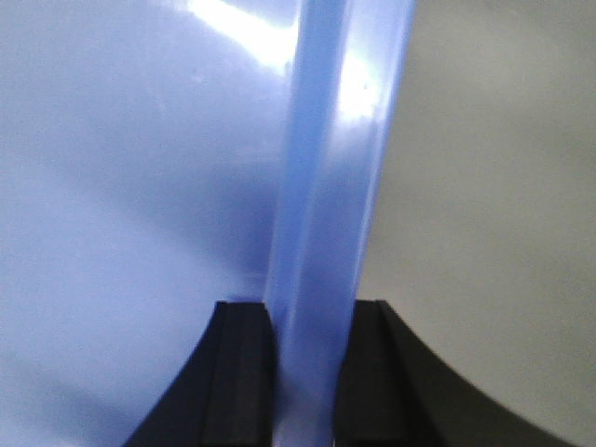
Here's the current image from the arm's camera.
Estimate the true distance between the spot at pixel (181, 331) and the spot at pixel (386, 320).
8.7 cm
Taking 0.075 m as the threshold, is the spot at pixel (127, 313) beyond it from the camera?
Yes
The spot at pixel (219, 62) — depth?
13.9 cm
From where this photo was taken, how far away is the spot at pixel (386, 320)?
9.8 cm
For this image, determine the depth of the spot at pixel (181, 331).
15.9 cm
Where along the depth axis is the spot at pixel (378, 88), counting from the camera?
9.6 cm
